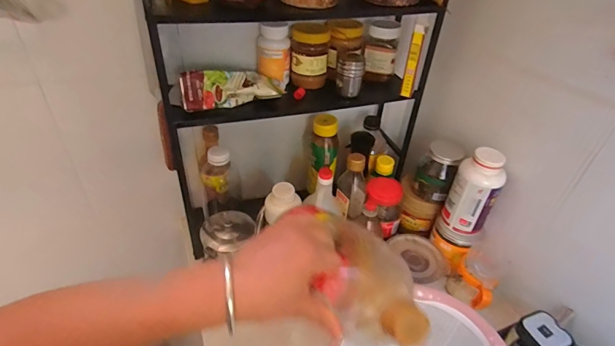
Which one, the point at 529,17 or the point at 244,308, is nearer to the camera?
the point at 244,308

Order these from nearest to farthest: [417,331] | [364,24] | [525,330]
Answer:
[417,331] → [525,330] → [364,24]

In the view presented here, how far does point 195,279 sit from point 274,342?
1.370ft

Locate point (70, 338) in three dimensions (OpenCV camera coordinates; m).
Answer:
(-0.189, 0.132, 0.294)

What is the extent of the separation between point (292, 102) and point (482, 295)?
0.512 metres

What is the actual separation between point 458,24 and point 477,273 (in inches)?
20.51

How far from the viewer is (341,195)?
2.625ft

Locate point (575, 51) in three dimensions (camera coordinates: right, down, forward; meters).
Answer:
(0.511, -0.232, 0.701)

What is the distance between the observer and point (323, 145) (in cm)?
83.1

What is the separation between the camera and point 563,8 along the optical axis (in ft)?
2.303

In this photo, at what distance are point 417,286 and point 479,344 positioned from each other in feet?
0.434

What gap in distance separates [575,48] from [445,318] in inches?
22.39

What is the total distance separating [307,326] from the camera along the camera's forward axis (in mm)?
680

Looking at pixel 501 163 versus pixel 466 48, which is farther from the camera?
pixel 466 48

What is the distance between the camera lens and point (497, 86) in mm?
793

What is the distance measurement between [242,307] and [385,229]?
55.9cm

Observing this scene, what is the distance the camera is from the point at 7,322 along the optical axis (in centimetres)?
29.0

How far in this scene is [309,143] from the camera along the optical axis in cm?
87.9

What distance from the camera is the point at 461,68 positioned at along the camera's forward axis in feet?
2.674

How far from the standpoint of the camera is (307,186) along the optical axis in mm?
945

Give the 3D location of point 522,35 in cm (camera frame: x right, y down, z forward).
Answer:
(43.8, -28.1, 75.0)

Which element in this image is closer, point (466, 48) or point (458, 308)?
point (458, 308)

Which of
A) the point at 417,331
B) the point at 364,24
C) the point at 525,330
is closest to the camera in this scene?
the point at 417,331
